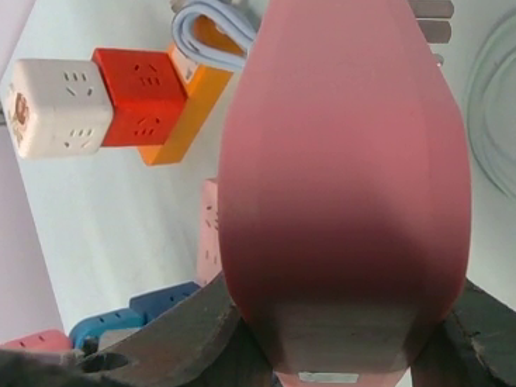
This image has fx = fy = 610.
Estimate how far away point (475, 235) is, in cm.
35.3
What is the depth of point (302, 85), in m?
0.089
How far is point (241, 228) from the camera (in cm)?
8.2
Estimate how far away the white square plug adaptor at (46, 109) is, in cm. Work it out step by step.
Actual span ≈ 8.1 cm
Edge pixels: (3, 109), (113, 109)
Span in pixels = 113 - 3 = 110 px
Depth = focal length × actual span / span in pixels = 610 × 8.1 / 110 = 44.9 cm
